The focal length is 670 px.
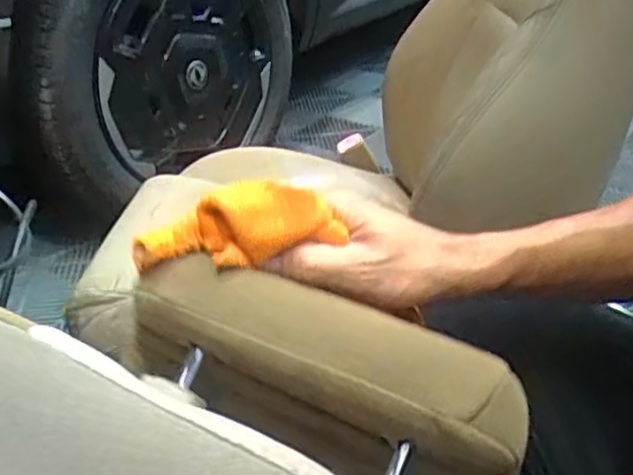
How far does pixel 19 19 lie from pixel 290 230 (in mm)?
815

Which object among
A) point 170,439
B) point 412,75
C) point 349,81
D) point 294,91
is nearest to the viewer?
point 170,439

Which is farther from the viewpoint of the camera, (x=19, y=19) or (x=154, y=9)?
(x=154, y=9)

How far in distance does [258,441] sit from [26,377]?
130 mm

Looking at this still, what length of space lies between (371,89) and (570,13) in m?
1.799

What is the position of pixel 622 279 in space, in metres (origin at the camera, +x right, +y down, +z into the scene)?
(0.197, 0.027, 0.432)

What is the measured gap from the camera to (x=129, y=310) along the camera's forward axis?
2.642 feet

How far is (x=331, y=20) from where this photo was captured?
177.2cm

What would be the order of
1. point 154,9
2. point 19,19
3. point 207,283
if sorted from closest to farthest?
point 207,283 → point 19,19 → point 154,9

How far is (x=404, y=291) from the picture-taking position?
0.397 m

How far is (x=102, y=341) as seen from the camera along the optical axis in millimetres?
787

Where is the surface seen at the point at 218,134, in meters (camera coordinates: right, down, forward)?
(-0.233, -0.244, 1.593)

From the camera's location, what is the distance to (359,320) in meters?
0.383

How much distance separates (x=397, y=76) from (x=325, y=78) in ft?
3.262

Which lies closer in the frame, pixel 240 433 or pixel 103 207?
pixel 240 433

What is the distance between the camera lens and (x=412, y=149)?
118.3 centimetres

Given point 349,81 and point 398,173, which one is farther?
point 349,81

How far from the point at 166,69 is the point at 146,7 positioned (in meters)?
0.124

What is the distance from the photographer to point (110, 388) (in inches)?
14.06

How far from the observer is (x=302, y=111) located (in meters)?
1.960

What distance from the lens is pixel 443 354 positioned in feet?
1.213

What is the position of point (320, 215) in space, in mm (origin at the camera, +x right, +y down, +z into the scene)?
(2, -13, 394)

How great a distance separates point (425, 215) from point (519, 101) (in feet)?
0.456
